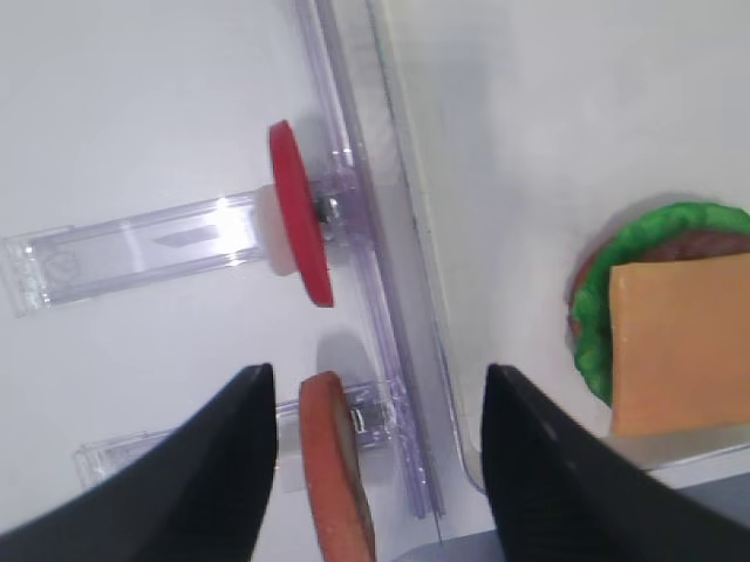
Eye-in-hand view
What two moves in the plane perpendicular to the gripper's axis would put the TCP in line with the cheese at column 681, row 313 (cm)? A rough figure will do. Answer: 14 cm to the right, then 5 cm down.
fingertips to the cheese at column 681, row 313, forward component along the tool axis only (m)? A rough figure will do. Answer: 0.13 m.
